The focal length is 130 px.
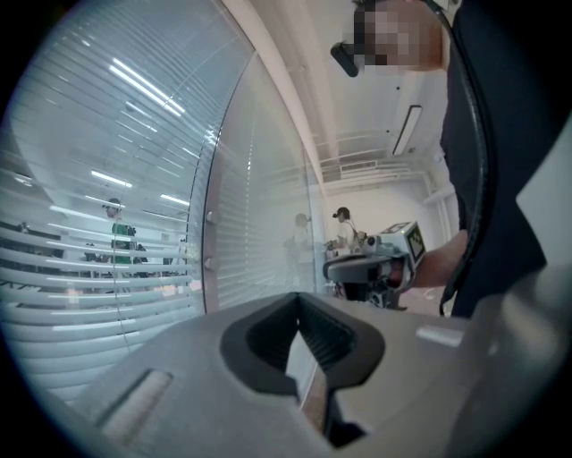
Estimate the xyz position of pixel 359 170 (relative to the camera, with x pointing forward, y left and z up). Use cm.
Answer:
(269.9, -155.9, 126.6)

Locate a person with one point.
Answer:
[121,237]

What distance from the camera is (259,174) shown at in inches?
20.57

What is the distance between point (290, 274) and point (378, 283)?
550 millimetres

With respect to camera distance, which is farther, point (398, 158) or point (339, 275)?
point (398, 158)

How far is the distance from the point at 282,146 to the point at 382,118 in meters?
2.496

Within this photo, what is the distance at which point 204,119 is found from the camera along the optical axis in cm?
27.1

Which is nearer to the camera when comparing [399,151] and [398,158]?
[399,151]

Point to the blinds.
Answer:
(107, 179)

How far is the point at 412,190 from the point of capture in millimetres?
2757

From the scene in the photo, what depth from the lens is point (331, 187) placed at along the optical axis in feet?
10.582

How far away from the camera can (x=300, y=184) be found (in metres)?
1.109

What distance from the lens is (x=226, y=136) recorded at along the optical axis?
33.9cm

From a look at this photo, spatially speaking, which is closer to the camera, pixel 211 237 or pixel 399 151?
pixel 211 237

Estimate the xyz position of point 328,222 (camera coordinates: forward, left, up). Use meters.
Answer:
(3.293, -0.961, 0.117)

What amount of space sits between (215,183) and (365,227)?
3.391m

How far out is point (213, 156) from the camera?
0.293m

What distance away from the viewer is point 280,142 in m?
0.772

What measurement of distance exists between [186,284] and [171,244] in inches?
3.24
